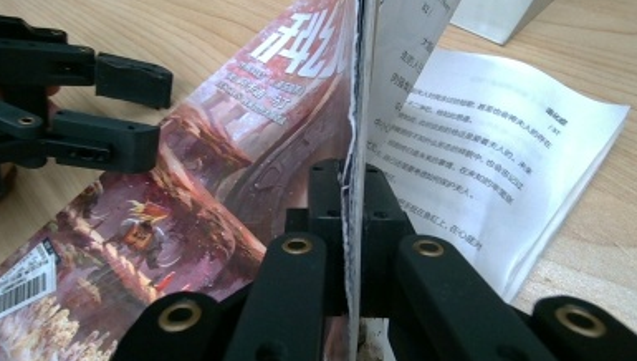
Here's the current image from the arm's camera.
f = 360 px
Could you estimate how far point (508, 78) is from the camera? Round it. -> 17 centimeters
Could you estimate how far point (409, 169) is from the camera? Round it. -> 16 centimeters
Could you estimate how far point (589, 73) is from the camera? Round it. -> 16 centimeters
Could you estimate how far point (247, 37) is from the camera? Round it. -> 22 centimeters
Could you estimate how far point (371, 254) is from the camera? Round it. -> 8 centimeters
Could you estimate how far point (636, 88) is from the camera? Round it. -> 16 centimeters
